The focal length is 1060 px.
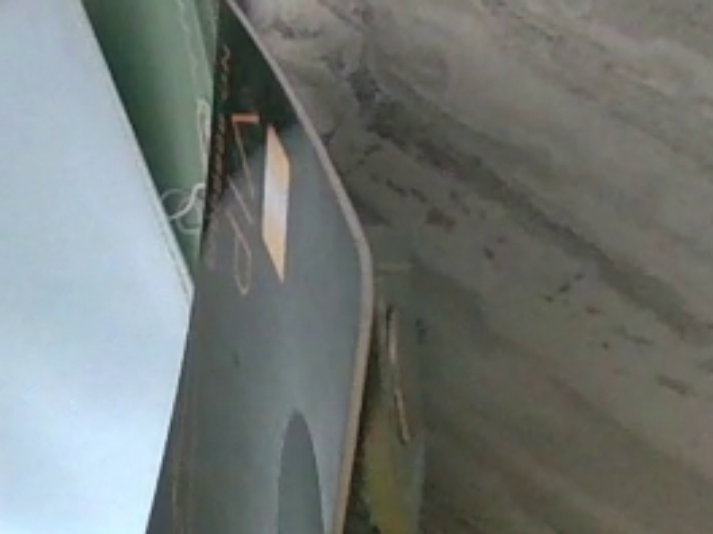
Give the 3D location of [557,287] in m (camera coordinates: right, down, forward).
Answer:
(0.019, 0.002, 0.102)

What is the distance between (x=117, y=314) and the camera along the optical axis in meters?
0.13

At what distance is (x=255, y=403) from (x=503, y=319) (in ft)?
0.09

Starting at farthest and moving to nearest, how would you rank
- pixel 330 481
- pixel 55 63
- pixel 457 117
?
pixel 55 63
pixel 457 117
pixel 330 481

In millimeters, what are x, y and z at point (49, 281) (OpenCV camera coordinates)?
(-40, 2, 136)

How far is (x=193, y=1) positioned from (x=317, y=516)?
63mm

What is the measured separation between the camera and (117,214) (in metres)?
0.13

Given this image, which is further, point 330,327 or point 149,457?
point 149,457

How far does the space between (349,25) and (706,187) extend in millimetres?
41

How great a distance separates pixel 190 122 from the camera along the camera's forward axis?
12.2 centimetres

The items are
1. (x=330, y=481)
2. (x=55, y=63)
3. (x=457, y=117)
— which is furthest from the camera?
(x=55, y=63)

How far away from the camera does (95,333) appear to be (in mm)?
133

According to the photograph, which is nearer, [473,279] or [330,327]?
[330,327]

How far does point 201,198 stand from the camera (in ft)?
0.40

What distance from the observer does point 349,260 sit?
8.0cm

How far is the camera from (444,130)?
4.21 inches

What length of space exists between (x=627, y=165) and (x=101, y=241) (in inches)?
2.57

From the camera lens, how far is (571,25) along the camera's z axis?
0.320 ft

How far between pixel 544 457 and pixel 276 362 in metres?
0.03

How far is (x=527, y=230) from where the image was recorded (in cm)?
10.3

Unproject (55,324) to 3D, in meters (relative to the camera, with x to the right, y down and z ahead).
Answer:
(-0.039, 0.008, 0.136)
